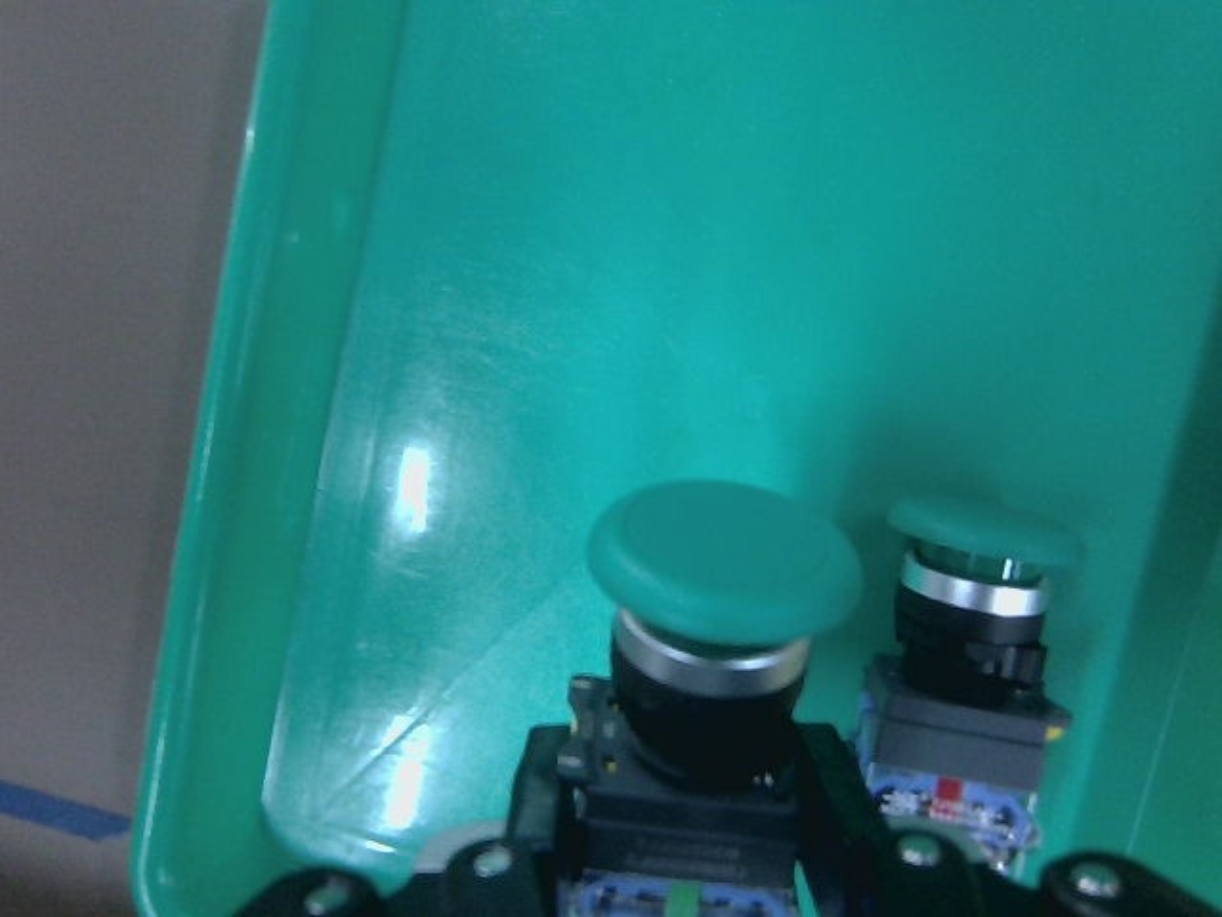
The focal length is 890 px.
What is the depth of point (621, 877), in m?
0.130
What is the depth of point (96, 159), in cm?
23.6
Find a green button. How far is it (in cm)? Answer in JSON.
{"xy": [718, 562], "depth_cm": 12.9}
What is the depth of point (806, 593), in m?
0.125
